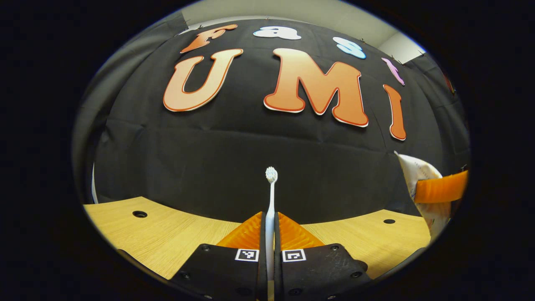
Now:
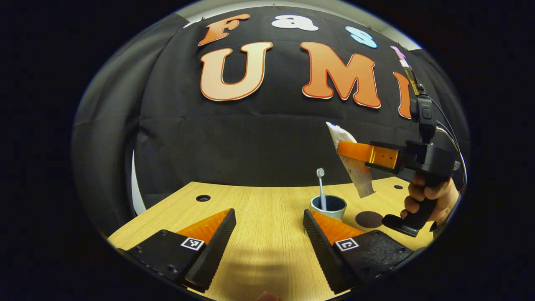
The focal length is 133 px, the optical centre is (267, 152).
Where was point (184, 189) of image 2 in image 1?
[129, 200]
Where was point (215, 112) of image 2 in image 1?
[169, 124]
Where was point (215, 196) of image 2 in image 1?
[153, 216]
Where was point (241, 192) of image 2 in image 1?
[183, 219]
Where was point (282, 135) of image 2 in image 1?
[233, 156]
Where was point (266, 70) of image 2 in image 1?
[226, 77]
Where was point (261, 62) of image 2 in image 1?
[224, 69]
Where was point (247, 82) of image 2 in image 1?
[203, 91]
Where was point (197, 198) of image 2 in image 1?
[134, 212]
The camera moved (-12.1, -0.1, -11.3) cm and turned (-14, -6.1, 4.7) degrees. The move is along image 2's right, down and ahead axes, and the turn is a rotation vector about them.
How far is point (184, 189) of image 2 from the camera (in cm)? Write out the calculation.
In image 1: (129, 200)
Lens distortion: too large to triangulate
Estimated depth ≈ 49.5 cm
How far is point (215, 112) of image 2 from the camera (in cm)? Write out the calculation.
In image 1: (169, 124)
Lens distortion: too large to triangulate
Estimated depth ≈ 49.1 cm
